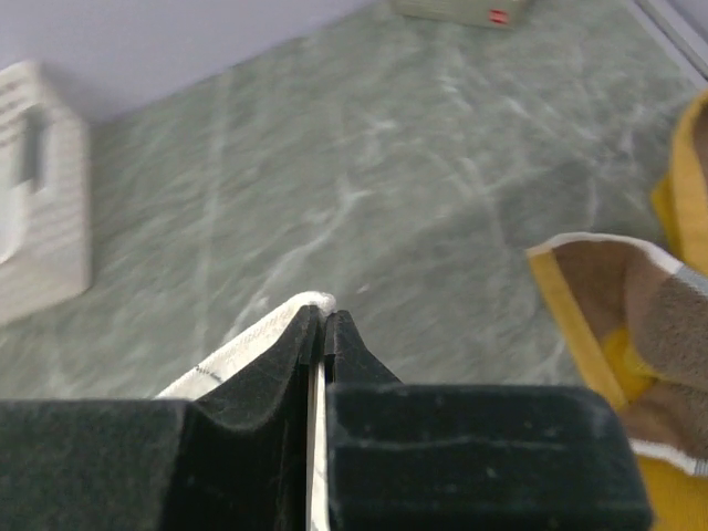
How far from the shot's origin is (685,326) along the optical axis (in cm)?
22.1

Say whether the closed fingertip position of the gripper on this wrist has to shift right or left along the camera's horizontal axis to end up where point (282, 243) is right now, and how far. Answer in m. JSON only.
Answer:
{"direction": "left", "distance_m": 0.047}

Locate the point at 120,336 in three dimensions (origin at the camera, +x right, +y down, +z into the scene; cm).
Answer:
(-18.4, 5.6, 37.2)

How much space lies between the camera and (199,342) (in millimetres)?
352

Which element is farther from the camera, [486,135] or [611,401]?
[486,135]

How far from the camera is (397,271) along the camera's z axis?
1.100 ft

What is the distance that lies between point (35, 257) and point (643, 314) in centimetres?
39.1

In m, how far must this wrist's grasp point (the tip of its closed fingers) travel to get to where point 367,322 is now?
0.179

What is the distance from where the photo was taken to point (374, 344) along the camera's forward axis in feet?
1.044

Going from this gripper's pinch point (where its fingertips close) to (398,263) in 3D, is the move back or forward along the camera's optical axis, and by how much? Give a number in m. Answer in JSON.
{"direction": "forward", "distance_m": 0.188}

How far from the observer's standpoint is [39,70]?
42.1 centimetres

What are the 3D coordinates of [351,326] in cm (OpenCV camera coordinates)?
(-0.1, 1.6, 12.8)

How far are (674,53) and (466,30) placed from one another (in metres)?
0.156

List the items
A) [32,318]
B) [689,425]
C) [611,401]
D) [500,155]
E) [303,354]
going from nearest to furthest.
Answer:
[303,354] < [689,425] < [611,401] < [500,155] < [32,318]

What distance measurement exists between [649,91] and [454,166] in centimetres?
14.6

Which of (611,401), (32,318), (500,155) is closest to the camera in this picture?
(611,401)

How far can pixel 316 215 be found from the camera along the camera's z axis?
371 mm

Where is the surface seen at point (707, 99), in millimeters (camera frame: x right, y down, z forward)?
(189, -89, 258)

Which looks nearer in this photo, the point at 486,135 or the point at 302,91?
the point at 486,135

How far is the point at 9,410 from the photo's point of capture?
0.033 metres

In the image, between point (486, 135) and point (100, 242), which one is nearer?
point (486, 135)

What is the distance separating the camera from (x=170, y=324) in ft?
1.197

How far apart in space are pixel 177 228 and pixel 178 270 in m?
0.040

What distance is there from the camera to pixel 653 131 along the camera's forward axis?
329mm

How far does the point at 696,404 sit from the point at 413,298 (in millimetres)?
162

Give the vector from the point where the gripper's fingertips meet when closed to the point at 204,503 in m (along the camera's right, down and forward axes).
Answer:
(-0.004, 0.002, -0.110)

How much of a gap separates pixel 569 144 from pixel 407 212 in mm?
123
